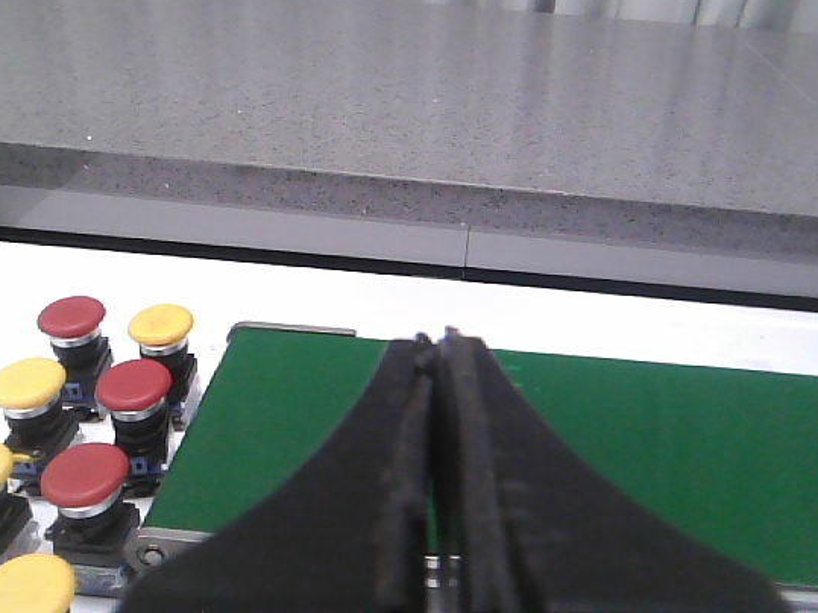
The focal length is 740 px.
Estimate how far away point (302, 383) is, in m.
0.43
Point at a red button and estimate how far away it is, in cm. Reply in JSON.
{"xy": [87, 472], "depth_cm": 35.5}
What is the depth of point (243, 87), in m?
0.76
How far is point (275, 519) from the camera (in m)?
0.07
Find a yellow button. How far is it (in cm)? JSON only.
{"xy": [32, 381], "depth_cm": 40.6}
